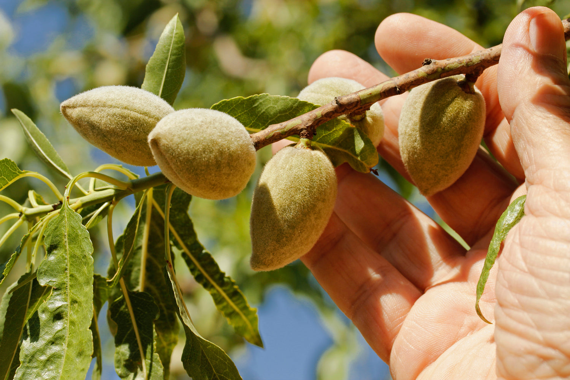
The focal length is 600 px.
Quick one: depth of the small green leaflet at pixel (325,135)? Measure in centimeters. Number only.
18.3
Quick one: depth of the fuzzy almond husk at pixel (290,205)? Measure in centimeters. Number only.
16.7
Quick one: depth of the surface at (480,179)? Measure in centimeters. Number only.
21.7
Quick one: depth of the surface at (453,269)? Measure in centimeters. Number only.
21.4
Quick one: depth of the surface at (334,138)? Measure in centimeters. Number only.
18.3
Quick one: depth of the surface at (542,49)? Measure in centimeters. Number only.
16.7
